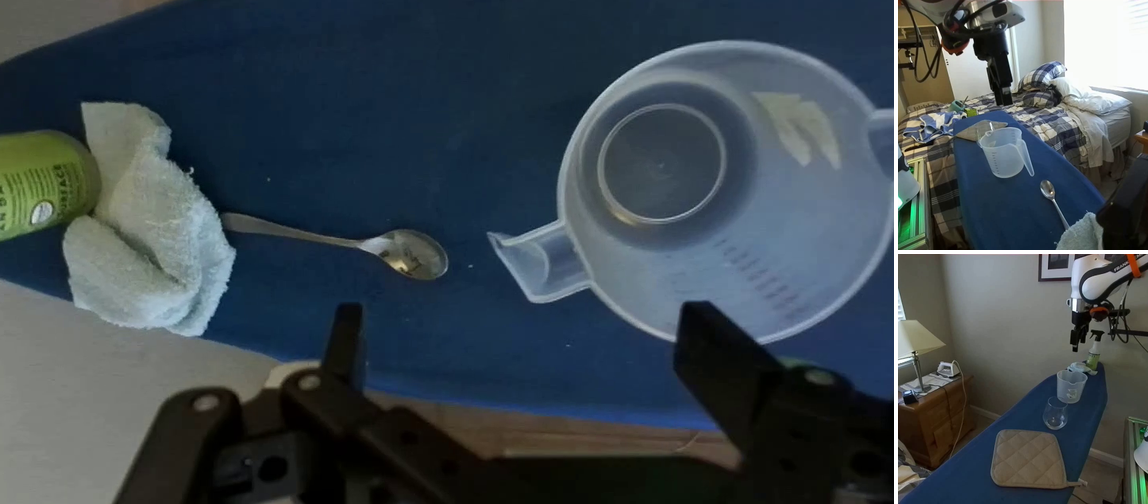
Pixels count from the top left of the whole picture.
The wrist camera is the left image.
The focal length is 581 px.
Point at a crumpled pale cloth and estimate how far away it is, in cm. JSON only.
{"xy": [149, 253], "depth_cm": 41.3}
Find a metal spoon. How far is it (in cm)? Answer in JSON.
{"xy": [410, 255], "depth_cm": 39.7}
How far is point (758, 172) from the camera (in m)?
0.33
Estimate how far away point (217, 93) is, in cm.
40.1
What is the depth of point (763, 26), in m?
0.32
